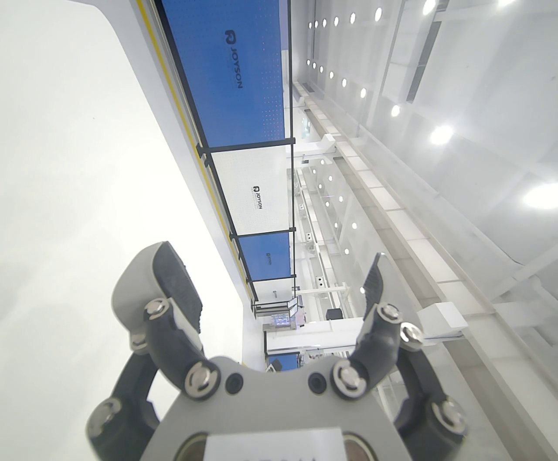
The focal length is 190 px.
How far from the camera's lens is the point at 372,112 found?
4.25 metres

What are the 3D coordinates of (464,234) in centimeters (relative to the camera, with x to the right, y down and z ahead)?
(268.6, 2.3, 269.1)

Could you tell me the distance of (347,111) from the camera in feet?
17.03

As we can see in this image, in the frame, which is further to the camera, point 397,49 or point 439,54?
point 397,49

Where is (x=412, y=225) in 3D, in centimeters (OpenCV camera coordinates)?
(245.5, -12.1, 337.5)

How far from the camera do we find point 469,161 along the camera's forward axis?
2571 mm

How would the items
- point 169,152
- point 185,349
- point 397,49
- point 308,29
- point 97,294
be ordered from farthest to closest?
point 308,29
point 397,49
point 169,152
point 97,294
point 185,349

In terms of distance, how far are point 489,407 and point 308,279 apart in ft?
10.65

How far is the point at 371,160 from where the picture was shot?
14.517 ft

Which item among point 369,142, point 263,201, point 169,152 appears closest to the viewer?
point 169,152

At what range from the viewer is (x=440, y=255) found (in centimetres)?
297.6

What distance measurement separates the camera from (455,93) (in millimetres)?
2633

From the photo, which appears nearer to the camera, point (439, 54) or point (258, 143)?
point (258, 143)

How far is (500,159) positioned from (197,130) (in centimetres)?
334.7

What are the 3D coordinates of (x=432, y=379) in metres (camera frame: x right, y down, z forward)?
(0.055, 0.050, 0.066)

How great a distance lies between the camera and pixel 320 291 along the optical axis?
4.64m

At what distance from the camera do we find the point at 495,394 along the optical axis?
2226 millimetres

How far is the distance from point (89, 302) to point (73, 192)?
115 mm

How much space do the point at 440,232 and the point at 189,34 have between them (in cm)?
380.9

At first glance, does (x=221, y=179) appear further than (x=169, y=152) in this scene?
Yes

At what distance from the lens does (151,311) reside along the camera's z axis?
0.241 ft

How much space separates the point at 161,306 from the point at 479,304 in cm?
376.2

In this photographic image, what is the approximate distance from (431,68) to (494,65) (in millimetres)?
918
